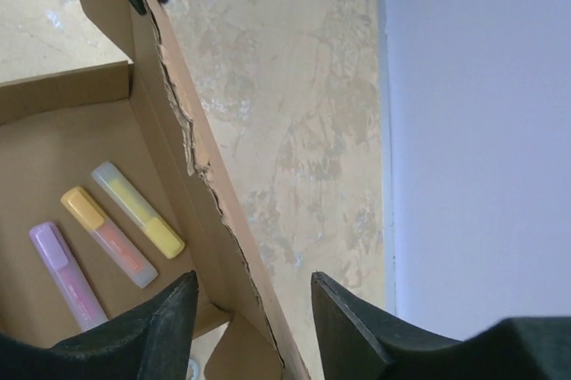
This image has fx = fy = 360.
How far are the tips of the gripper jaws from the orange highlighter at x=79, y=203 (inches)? The orange highlighter at x=79, y=203 is 10.3 in away.
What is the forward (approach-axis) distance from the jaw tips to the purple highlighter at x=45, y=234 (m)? 0.120 m forward.
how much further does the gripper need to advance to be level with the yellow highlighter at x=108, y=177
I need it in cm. Still 18.9 cm.
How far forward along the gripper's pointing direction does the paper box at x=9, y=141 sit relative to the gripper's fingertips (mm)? 194 mm or so.
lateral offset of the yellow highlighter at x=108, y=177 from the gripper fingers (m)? Best guess: 0.154 m to the left.
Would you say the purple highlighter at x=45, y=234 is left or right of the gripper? Left, that's it.
